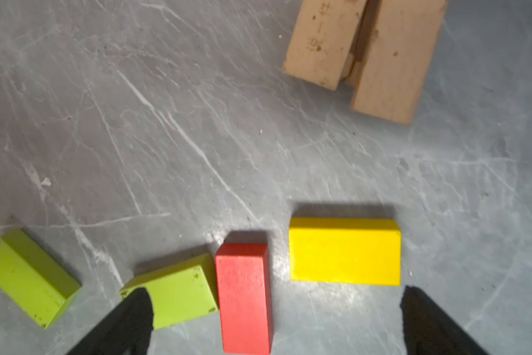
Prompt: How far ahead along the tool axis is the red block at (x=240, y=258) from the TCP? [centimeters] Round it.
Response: Around 6 cm forward.

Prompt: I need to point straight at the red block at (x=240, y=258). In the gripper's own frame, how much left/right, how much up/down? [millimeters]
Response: The gripper should go 19 mm left and 49 mm down.

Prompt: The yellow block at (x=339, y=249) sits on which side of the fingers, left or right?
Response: The yellow block at (x=339, y=249)? right.

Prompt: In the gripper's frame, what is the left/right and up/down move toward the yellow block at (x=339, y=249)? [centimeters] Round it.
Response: You'd move 4 cm right and 4 cm down.

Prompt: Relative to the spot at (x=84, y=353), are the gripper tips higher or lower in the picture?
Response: In the picture, the gripper tips appear higher than the spot at (x=84, y=353).

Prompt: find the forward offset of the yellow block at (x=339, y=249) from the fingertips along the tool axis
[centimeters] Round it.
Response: 6 cm more.

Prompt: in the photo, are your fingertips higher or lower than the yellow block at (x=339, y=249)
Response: The fingertips are lower in the photo.

